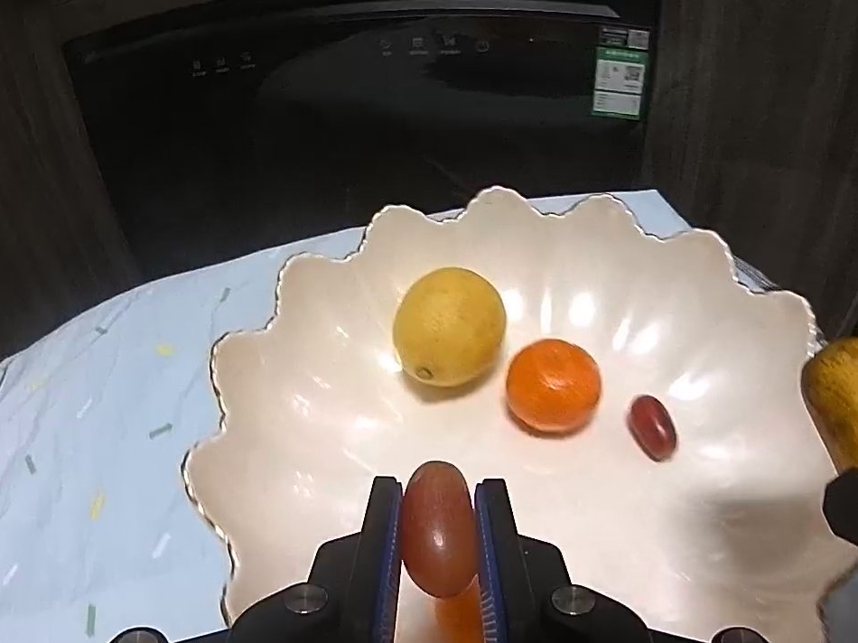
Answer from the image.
One statement says the white scalloped plate near 717,536 is right of the image centre; another says it is left. Which should be rejected, the first or the second?
Answer:
the second
Which image direction, right or left, takes a centred tool away from the white scalloped plate near 717,536?
Answer:
left
